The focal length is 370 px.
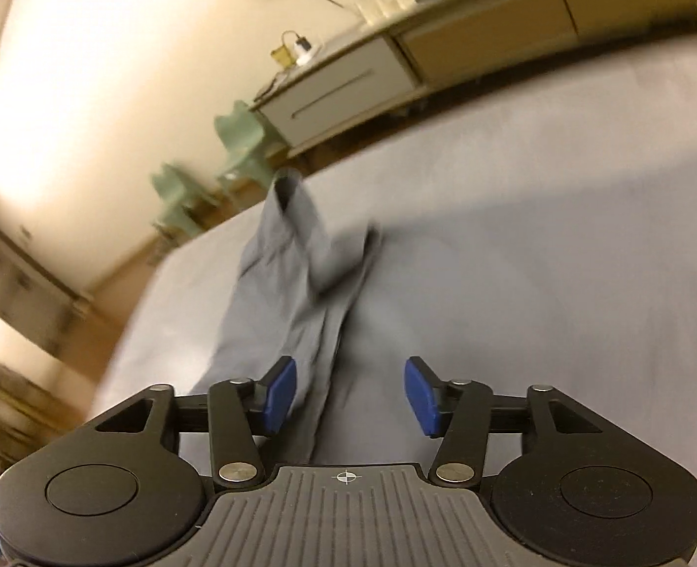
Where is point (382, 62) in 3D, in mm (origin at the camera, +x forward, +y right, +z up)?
(1088, 116, 751)

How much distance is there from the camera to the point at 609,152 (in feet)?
0.722

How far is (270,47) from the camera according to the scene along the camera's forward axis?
1.386 metres

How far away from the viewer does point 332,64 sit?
113.0 centimetres

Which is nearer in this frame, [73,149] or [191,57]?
[191,57]

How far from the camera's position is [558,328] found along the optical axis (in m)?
0.182

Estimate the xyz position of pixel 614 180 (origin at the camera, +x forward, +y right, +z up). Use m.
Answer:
(0.206, 0.191, 0.075)

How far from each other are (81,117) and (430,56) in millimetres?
2162

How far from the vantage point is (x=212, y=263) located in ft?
1.793

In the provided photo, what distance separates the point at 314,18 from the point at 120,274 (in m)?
3.007

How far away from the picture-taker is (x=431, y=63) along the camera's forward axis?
102.6 cm

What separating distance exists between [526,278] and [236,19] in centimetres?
169.3

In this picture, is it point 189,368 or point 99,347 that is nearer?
point 189,368

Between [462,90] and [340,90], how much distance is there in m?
0.449

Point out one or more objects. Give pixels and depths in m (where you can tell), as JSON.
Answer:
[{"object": "long low cabinet", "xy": [343, 94], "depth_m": 1.229}, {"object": "grey garment", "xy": [294, 292]}]

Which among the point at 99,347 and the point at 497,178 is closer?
the point at 497,178

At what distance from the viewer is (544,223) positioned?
22.7cm

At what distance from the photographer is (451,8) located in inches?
34.30
